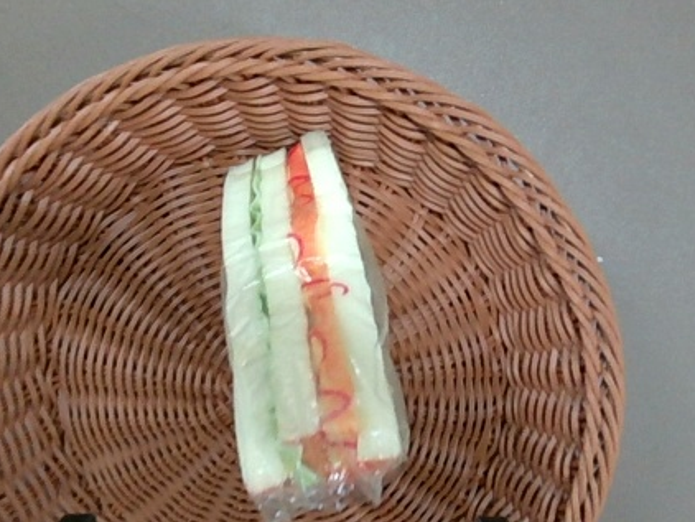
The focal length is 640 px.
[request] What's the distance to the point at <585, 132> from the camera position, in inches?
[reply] about 12 in
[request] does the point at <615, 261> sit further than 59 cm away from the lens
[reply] no
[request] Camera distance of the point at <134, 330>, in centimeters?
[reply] about 30 cm
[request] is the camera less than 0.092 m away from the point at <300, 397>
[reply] no
